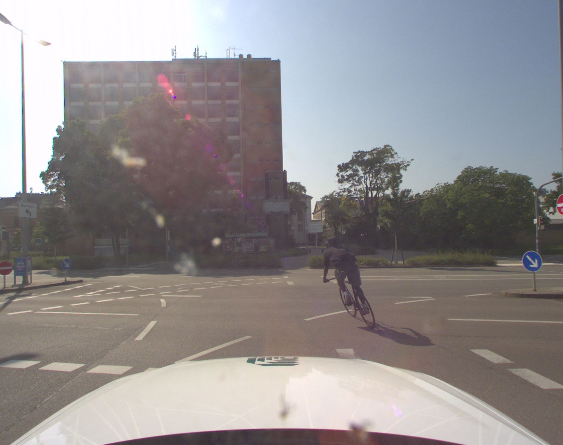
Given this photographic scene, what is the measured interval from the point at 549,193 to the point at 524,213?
16720 mm

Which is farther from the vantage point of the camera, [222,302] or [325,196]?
[325,196]

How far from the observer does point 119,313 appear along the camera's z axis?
7.29 m

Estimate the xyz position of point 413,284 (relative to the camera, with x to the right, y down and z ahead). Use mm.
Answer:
(4954, 2335, 12091)

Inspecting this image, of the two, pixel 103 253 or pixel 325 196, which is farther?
pixel 325 196

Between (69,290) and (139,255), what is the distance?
31.0 m

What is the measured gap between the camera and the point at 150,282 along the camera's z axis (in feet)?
48.5

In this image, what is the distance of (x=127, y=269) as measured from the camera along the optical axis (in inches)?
1019

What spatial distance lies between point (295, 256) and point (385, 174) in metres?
24.7

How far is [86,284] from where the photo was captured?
14581 millimetres

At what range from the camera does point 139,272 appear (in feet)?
74.1

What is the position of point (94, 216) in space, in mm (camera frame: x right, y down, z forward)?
(-18770, -607, 30938)

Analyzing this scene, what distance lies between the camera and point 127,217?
34.3 metres

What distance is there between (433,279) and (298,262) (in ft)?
47.2

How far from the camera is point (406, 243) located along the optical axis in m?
39.8

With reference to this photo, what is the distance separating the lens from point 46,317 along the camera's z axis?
694 cm

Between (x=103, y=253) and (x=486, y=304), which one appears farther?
(x=103, y=253)

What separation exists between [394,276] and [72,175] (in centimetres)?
3995

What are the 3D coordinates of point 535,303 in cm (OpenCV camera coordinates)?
(614, 195, 792)

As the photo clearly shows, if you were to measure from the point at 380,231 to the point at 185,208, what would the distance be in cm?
2788

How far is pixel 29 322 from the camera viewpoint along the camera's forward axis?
260 inches

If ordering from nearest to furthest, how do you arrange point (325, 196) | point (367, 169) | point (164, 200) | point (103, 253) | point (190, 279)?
point (190, 279)
point (164, 200)
point (103, 253)
point (367, 169)
point (325, 196)

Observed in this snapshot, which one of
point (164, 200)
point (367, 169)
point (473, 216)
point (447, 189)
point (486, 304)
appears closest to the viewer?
point (486, 304)
